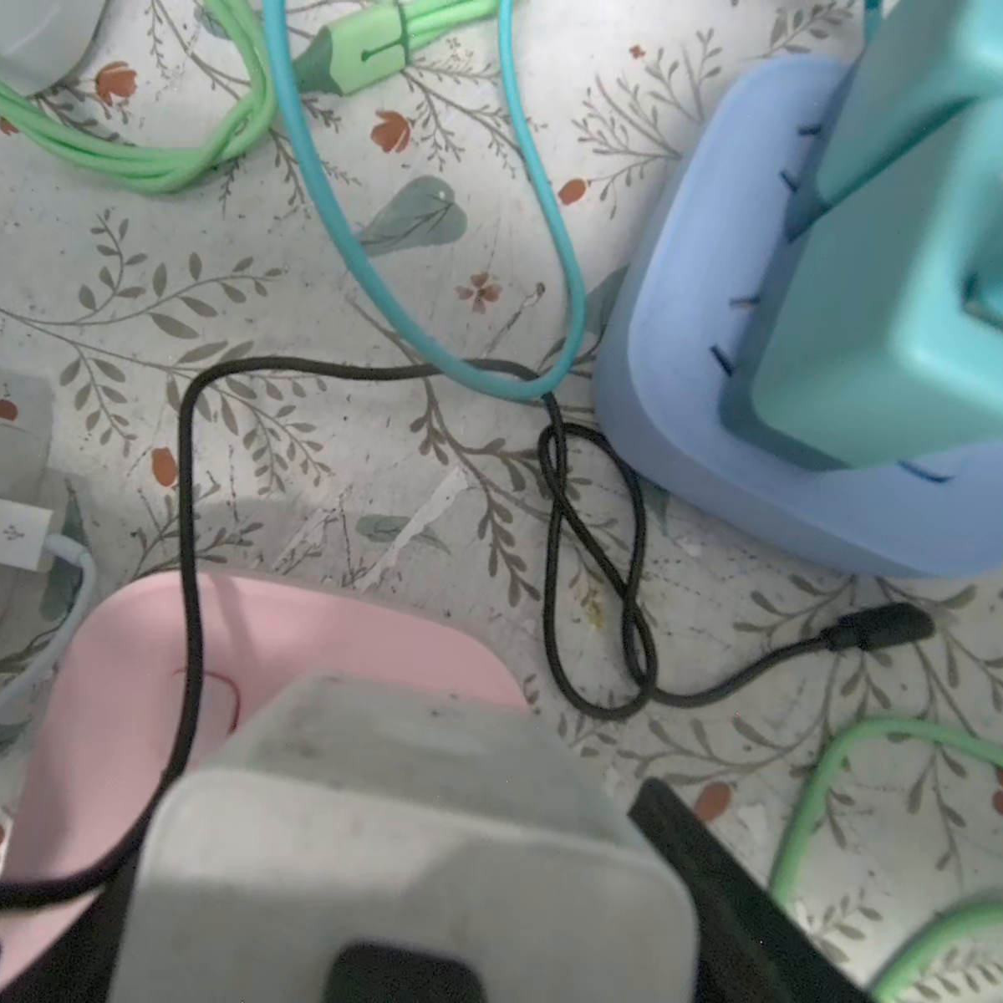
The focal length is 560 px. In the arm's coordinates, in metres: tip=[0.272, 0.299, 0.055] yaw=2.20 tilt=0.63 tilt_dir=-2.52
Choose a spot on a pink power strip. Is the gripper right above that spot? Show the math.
Pink power strip: at (124, 694)
Spot straight below the gripper: (432, 739)
Gap right in the picture ≈ -0.058 m
Gap up in the picture ≈ 0.017 m
Picture right, in the arm's axes = (cos(yaw), sin(yaw)) = (cos(2.20), sin(2.20)) = (-0.589, 0.808)
Picture up, in the arm's axes = (-sin(yaw), cos(yaw)) = (-0.808, -0.589)
Move = gap right × picture right + gap up × picture up = -0.058 × (-0.589, 0.808) + 0.017 × (-0.808, -0.589) = (0.020, -0.057) m
Target = tip + move = (0.272, 0.299) + (0.020, -0.057) = (0.292, 0.242) m
Length of the move = √(0.020² + (-0.057)²) = 0.060 m
Lined up (within 0.02 m)? 0.060 ≥ 0.02, so no
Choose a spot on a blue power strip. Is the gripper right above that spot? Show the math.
Blue power strip: at (793, 486)
Spot straight below the gripper: (432, 739)
Gap right in the picture ≈ 0.075 m
Gap up in the picture ≈ 0.053 m
Picture right, in the arm's axes = (cos(yaw), sin(yaw)) = (cos(2.20), sin(2.20)) = (-0.589, 0.808)
Picture up, in the arm's axes = (-sin(yaw), cos(yaw)) = (-0.808, -0.589)
Move = gap right × picture right + gap up × picture up = 0.075 × (-0.589, 0.808) + 0.053 × (-0.808, -0.589) = (-0.087, 0.029) m
Target = tip + move = (0.272, 0.299) + (-0.087, 0.029) = (0.185, 0.328) m
Length of the move = √((-0.087)² + 0.029²) = 0.092 m
Lined up (within 0.02 m)? 0.092 ≥ 0.02, so no
